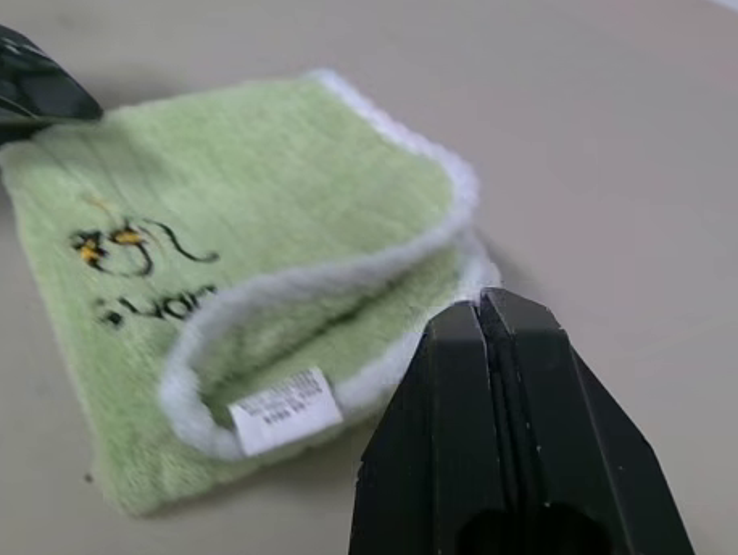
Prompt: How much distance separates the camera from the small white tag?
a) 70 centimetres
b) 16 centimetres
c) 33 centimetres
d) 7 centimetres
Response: b

